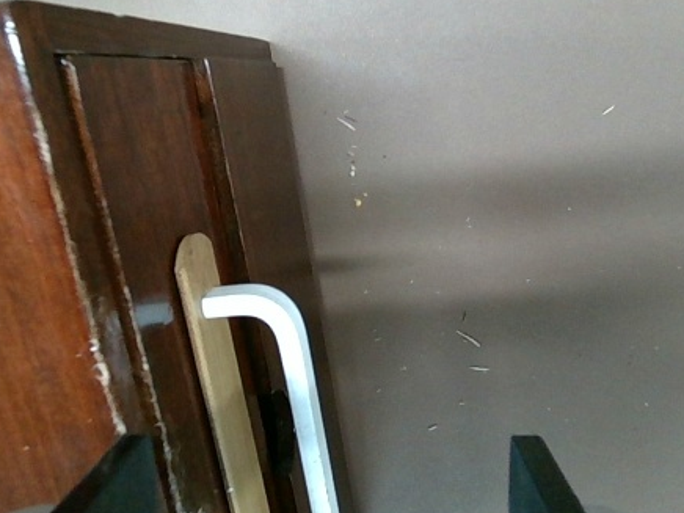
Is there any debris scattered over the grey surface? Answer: Yes, small bits of debris are scattered across it.
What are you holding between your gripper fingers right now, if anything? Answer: I'm not holding anything; the space between my fingers is empty.
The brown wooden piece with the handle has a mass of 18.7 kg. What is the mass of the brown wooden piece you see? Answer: 18.7 kg
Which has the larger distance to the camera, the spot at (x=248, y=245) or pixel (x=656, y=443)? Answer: Pixel (x=656, y=443).
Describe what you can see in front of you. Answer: A dark brown wooden piece with raised panel edges is on the left, fitted with a pale mounting strip and a curved silver handle. To its right is a plain grey surface with small specks and slivers on it. Two dark gripper fingers show at the bottom of the view.
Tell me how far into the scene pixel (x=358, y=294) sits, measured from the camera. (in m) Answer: 0.363 metres.
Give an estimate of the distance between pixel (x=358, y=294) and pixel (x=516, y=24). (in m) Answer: 0.172 metres.
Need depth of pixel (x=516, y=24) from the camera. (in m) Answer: 0.306 metres.
